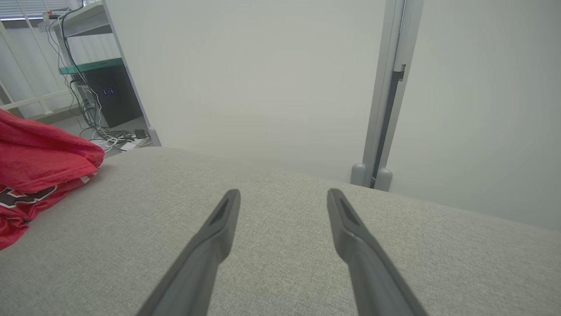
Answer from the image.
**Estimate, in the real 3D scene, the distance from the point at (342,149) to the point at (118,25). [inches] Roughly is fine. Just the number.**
37

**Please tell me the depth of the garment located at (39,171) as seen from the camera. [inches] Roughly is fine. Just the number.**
12

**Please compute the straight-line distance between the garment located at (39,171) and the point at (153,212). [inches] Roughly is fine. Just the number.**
8

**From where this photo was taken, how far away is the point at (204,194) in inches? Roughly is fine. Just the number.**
13

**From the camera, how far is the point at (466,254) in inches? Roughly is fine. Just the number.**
9

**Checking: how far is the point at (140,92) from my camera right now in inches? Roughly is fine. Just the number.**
37

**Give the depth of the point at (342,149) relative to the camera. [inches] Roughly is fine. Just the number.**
25

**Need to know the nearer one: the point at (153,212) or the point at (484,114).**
point at (153,212)

